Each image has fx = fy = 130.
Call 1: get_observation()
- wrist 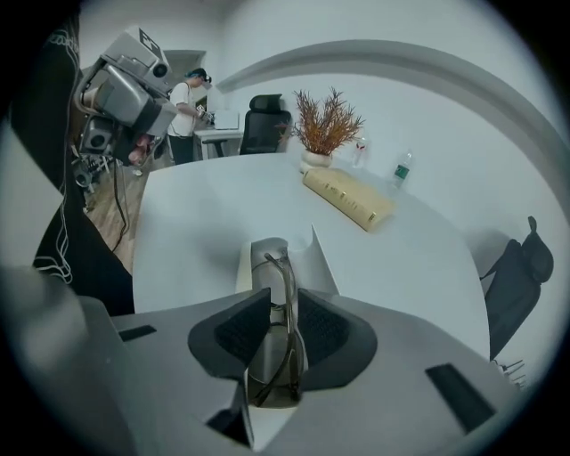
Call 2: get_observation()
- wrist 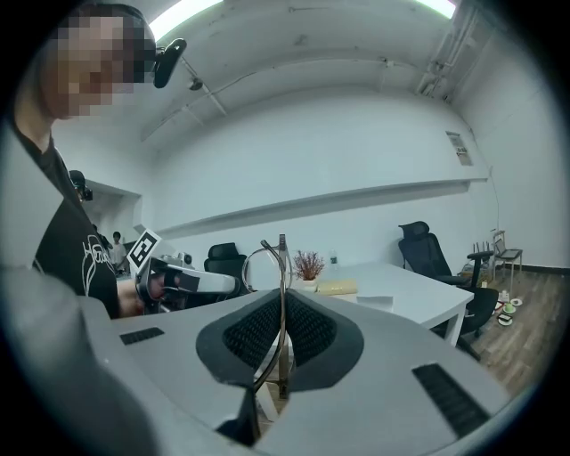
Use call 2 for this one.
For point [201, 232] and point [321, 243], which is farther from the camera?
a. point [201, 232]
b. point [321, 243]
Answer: a. point [201, 232]
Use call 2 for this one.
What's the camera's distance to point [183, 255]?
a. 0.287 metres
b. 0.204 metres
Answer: b. 0.204 metres
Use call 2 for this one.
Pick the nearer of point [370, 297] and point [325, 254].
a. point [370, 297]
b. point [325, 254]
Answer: a. point [370, 297]
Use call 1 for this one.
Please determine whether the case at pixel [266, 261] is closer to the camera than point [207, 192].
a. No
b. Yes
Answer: b. Yes
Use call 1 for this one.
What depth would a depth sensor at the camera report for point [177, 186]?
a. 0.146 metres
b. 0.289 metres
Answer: b. 0.289 metres
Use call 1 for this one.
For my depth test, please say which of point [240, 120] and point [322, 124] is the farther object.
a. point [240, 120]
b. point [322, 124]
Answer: a. point [240, 120]
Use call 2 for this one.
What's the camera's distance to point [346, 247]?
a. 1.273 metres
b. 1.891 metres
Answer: a. 1.273 metres
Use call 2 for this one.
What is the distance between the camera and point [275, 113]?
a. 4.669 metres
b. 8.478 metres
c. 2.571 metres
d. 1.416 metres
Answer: d. 1.416 metres
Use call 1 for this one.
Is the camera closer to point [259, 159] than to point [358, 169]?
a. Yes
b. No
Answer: a. Yes
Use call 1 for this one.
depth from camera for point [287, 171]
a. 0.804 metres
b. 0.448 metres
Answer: b. 0.448 metres
